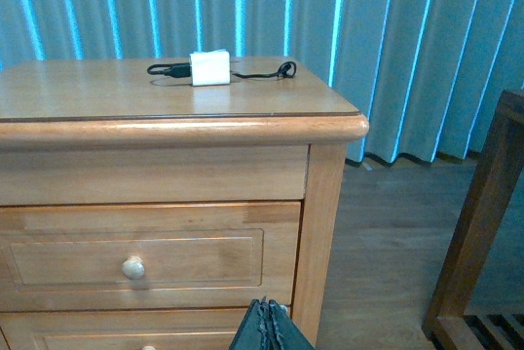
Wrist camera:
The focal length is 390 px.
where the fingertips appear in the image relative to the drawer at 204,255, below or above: below
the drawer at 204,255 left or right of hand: left
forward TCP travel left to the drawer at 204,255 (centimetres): 28.4
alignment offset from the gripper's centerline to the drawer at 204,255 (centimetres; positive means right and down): (-3.0, 18.2)
